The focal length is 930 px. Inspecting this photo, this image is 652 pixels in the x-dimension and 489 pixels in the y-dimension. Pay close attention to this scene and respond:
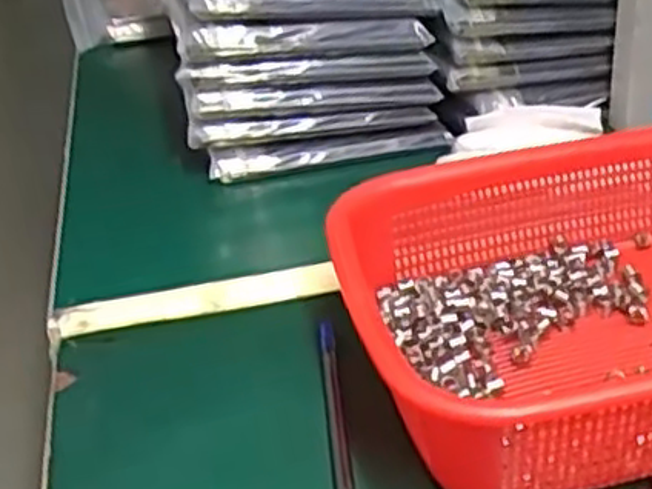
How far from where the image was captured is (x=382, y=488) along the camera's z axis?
1.378 feet

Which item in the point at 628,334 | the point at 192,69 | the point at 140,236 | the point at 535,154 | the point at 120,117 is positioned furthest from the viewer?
the point at 120,117

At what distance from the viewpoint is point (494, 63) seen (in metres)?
0.706

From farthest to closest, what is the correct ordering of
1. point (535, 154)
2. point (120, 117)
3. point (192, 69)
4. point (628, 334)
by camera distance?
point (120, 117)
point (192, 69)
point (535, 154)
point (628, 334)

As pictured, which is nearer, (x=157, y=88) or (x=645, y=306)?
(x=645, y=306)

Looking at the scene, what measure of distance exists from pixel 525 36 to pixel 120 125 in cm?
46.9

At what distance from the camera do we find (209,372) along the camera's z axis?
0.498m

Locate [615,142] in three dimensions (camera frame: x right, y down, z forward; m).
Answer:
(0.174, -0.061, 0.540)

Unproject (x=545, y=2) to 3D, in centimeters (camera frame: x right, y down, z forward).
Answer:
(17.1, -18.9, 69.5)

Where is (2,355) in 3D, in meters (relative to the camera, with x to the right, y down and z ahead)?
(-0.703, 0.235, 2.172)

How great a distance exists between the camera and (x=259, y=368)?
1.617ft

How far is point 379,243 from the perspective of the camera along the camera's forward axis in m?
0.521

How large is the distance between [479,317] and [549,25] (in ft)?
1.019

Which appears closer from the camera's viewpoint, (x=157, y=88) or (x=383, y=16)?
(x=383, y=16)

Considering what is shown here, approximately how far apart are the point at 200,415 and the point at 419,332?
0.117 metres

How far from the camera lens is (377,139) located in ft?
2.388

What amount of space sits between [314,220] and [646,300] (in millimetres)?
313

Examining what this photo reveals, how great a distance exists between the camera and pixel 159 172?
2.441 ft

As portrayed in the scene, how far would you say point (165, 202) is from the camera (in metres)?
0.739

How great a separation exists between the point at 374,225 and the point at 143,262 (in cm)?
29.7

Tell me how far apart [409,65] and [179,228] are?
0.722ft

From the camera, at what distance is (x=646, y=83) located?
71.9 cm

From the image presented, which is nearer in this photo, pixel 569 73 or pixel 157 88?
pixel 569 73
